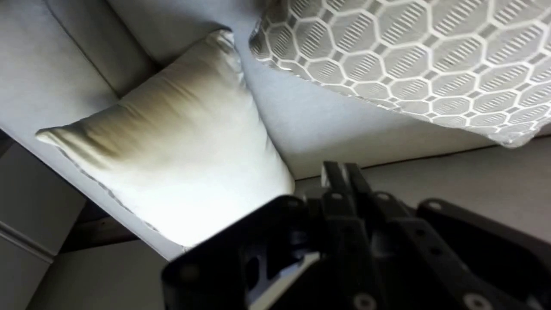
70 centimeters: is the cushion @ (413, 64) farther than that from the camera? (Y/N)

N

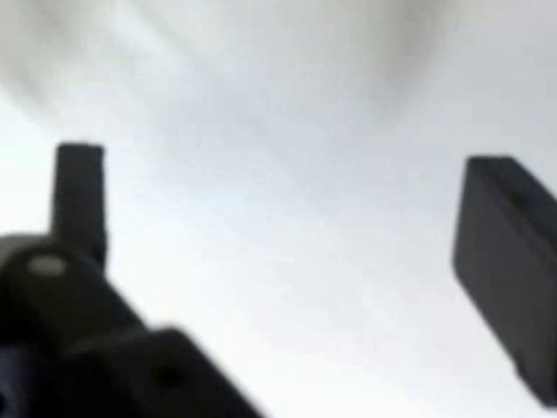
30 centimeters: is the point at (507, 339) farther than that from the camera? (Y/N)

N

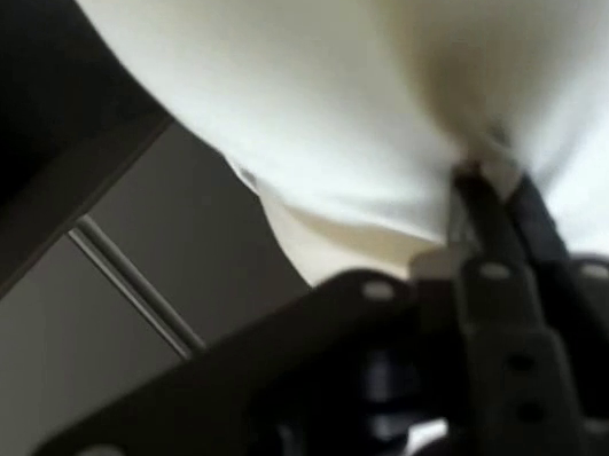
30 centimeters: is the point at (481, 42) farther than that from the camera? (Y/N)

N

